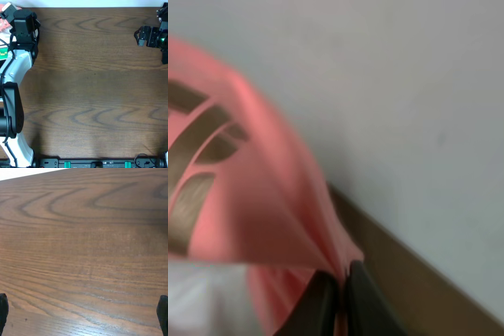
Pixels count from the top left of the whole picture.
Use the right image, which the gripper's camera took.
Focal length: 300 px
camera-to-point at (413, 22) distance (millimeters) = 228
sensor-to-point at (386, 156) distance (millimeters) = 305
the point at (319, 145) depth (from camera) (millimeters) = 344
the point at (471, 39) observed depth (millimeters) = 215
the point at (331, 19) range from camera (millimeters) = 259
the point at (471, 39) ↔ the point at (413, 22) distance (millimeters) = 44
